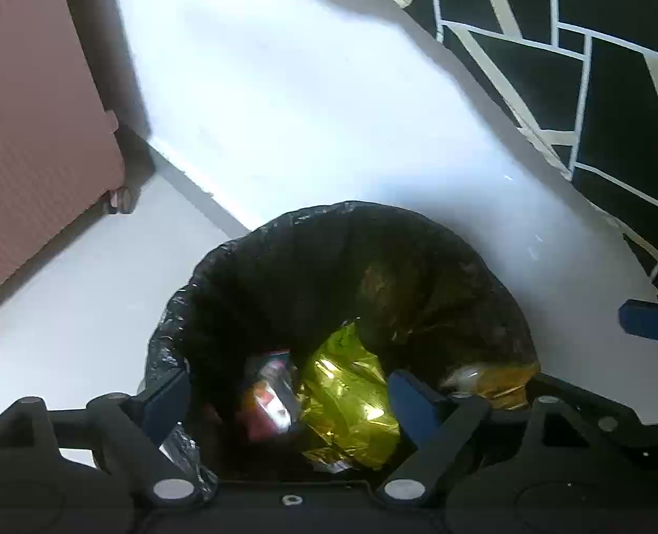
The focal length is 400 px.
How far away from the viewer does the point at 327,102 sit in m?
0.340

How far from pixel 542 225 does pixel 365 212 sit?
0.477 feet

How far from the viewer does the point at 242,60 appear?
371mm

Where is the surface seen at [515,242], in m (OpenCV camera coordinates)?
(0.156, -0.021, 0.303)

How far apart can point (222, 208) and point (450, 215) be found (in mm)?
436

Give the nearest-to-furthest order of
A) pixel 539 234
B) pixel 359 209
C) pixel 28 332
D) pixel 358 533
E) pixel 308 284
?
pixel 358 533 → pixel 539 234 → pixel 359 209 → pixel 308 284 → pixel 28 332

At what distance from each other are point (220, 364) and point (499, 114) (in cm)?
27.9

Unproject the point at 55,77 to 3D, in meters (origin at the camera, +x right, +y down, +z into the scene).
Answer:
(-0.373, -0.272, 0.405)

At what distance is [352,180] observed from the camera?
0.394 meters

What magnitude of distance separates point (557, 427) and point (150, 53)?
61.5cm

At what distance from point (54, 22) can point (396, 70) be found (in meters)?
0.440

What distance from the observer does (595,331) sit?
285 millimetres

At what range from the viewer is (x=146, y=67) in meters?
0.514

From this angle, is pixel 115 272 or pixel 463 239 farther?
pixel 115 272

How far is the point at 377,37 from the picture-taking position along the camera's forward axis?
0.836 ft

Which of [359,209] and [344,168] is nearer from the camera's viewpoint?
[359,209]

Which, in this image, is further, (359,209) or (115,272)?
(115,272)

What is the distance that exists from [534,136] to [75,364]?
28.26 inches

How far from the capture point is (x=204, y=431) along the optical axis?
0.230 meters

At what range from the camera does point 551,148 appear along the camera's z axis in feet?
0.624

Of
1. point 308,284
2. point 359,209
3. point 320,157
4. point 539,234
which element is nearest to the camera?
point 539,234

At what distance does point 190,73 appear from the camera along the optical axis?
0.450m

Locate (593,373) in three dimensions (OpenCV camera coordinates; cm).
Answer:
(25.8, 9.8, 30.8)
